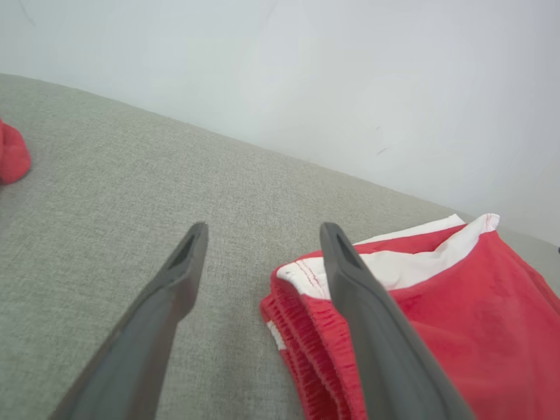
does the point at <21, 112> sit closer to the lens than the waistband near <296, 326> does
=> Nope
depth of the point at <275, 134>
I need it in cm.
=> 46.8
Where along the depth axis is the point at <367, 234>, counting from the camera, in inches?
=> 10.3
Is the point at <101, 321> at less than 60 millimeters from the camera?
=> Nope
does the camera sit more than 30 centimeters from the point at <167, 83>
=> Yep
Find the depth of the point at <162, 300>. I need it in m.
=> 0.069
